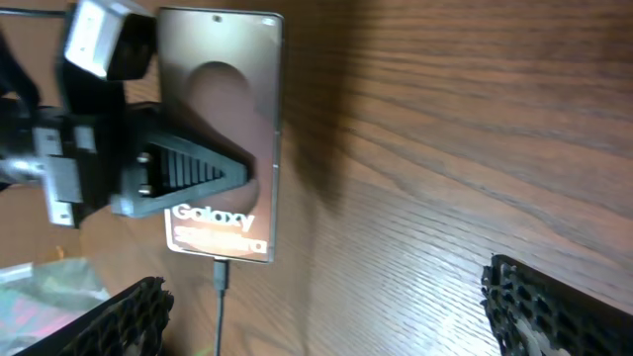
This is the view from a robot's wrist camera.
If I'm looking through this camera, how far away is the phone at (221,45), in inches? A rough figure will do. Tell me briefly.
Depth: 7in.
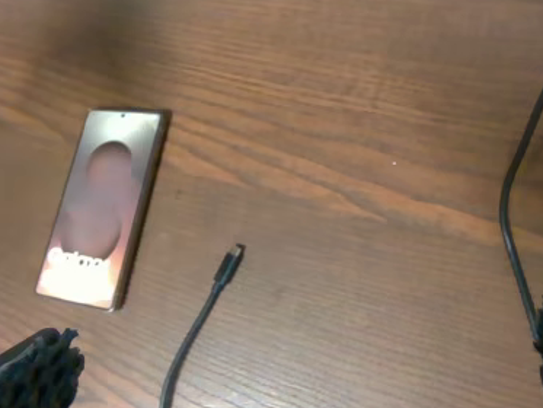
If I'm looking through this camera, how far away is the phone at (88,261), in inches? A rough figure will do. Tell me briefly.
Depth: 15in.
